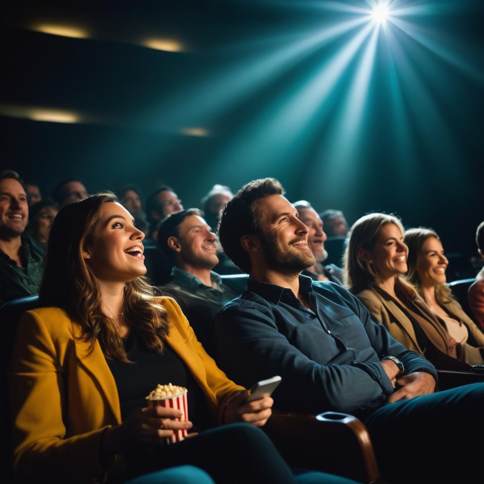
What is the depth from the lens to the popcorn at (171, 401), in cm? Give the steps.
Opposite edges: (169, 383), (169, 443)
Physical span across the view ≈ 11.8 cm
Span in pixels = 443 − 383 = 60 px
Focal length ≈ 500 px
Depth = focal length × physical span / span in pixels = 500 × 11.8 / 60 = 98.3 cm
